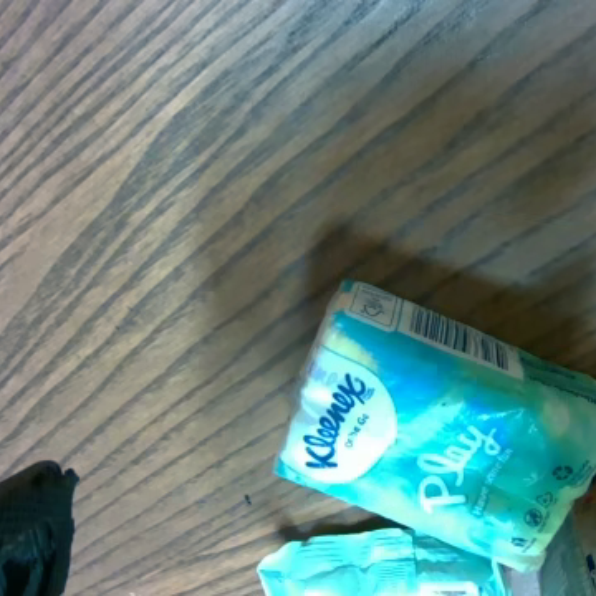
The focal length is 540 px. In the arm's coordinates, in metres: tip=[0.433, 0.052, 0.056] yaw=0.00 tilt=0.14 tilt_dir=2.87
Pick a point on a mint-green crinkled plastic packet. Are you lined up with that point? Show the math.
Mint-green crinkled plastic packet: at (451, 432)
Where the gripper would land: (372, 389)
Error right in the image ~ 0.019 m
Error up in the image ~ -0.010 m
Image right, in the arm's axes = (cos(yaw), sin(yaw)) = (cos(0.00), sin(0.00)) = (1.000, 0.000)
Image up, in the arm's axes = (-sin(yaw), cos(yaw)) = (0.000, 1.000)
Move = error right * image right + error up * image up = 0.019 * (1.000, 0.000) + (-0.010) * (0.000, 1.000) = (0.019, -0.010) m
Goal = tip + move = (0.433, 0.052) + (0.019, -0.010) = (0.452, 0.042) m
Distance to move = sqrt(0.019**2 + (-0.010)**2) = 0.021 m
Lined up (within 0.02 m)? 0.021 >= 0.02, so no
